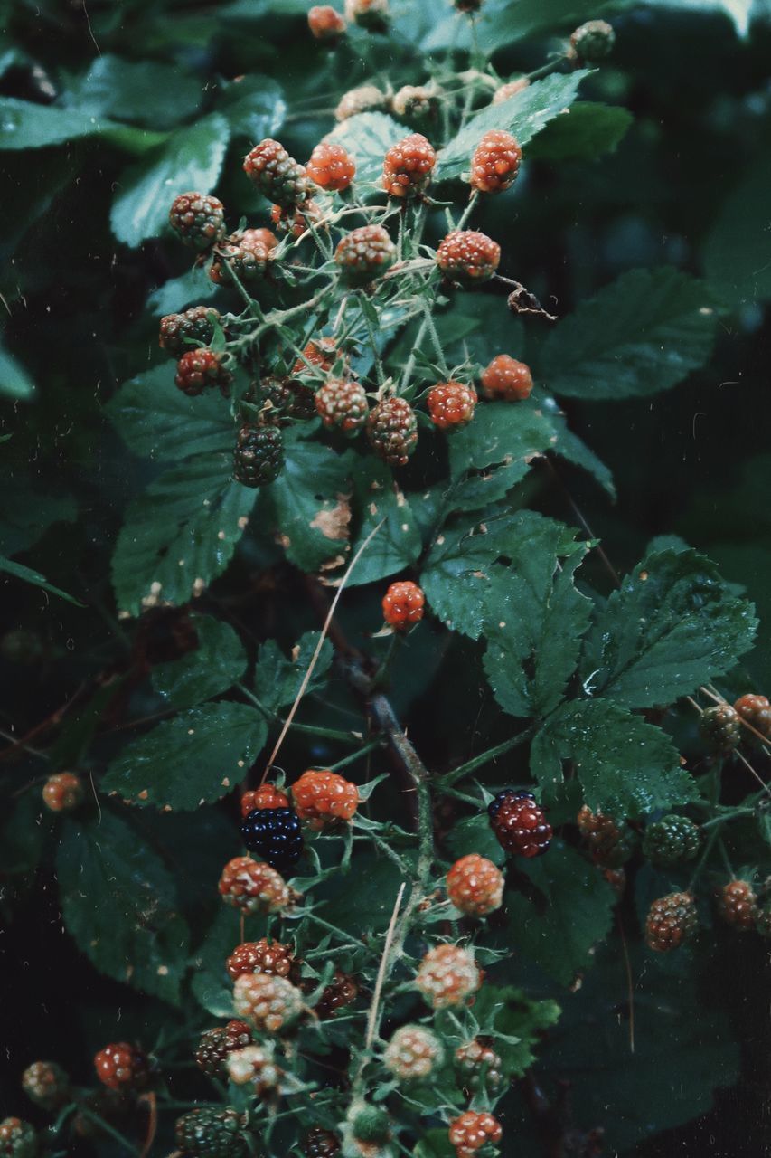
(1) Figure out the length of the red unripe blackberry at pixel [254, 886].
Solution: around 15 mm
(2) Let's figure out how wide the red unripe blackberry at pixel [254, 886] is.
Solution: around 11 mm
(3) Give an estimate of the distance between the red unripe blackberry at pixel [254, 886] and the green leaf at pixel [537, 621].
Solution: around 96 mm
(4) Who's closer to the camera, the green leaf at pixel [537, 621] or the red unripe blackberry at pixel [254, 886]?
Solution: the red unripe blackberry
